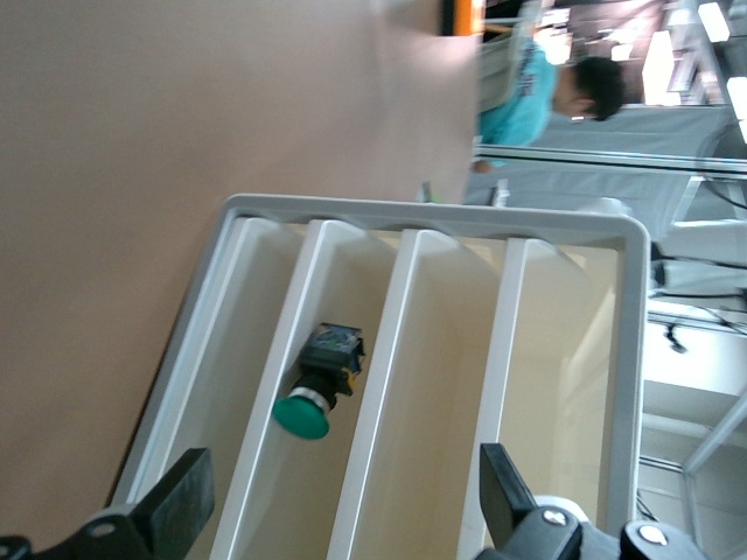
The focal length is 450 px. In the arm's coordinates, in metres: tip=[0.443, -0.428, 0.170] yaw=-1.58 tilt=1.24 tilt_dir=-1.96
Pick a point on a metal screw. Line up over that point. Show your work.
Metal screw: pixel (649, 533)
Going straight down, the gripper lands at: (17, 363)
Offset right in the image ≈ -0.030 m (measured parallel to the ground, though from here the point appears right of the landing spot)
Offset up in the image ≈ 0.037 m (measured parallel to the ground, though from here the point appears below the landing spot)
Image right, in the arm's axes = (cos(yaw), sin(yaw)) = (cos(-1.58), sin(-1.58)) = (-0.009, -1.000)
Image up, in the arm's axes = (-sin(yaw), cos(yaw)) = (1.000, -0.009)
Move = offset right × image right + offset up × image up = -0.030 × (-0.009, -1.000) + 0.037 × (1.000, -0.009) = (0.037, 0.030) m
Target = tip + move = (0.443, -0.428) + (0.037, 0.030) = (0.480, -0.398) m
Distance to move = √(0.037² + 0.030²) = 0.048 m
Already lined up (within 0.02 m)? 0.048 ≥ 0.02, so no
